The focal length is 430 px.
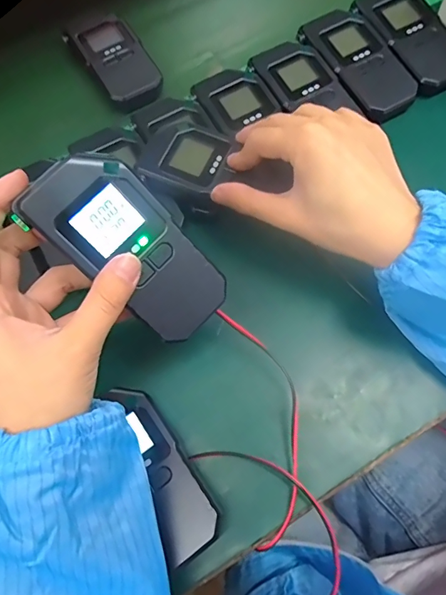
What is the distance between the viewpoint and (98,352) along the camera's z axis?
220 millimetres

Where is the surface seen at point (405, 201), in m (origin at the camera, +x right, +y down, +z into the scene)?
(0.114, -0.060, 0.269)

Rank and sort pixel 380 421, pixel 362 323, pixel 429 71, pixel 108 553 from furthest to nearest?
1. pixel 429 71
2. pixel 362 323
3. pixel 380 421
4. pixel 108 553

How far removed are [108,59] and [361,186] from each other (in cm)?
28.5

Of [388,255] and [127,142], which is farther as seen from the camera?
[127,142]

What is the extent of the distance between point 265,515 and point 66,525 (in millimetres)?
140

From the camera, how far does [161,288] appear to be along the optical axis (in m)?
0.249

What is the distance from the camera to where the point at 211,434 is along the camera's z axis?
1.018 feet

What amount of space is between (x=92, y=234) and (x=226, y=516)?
0.205 m

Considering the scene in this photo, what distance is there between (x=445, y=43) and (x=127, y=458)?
437 mm

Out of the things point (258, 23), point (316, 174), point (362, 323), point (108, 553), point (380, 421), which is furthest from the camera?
point (258, 23)

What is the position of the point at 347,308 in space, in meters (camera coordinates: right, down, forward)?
(0.099, 0.009, 0.341)

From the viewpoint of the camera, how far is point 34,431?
203mm

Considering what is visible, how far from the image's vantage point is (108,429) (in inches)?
8.84

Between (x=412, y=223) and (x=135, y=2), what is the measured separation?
44.3 cm

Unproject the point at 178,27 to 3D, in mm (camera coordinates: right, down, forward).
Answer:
(-52, -320, 510)

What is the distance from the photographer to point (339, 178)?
260 millimetres

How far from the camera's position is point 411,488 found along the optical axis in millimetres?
410

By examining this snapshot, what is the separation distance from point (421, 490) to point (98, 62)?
19.96 inches

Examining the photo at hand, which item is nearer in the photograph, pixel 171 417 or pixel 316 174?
pixel 316 174

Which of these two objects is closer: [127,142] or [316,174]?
[316,174]

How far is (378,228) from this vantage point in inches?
10.37

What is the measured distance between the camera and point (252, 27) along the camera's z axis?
0.508m
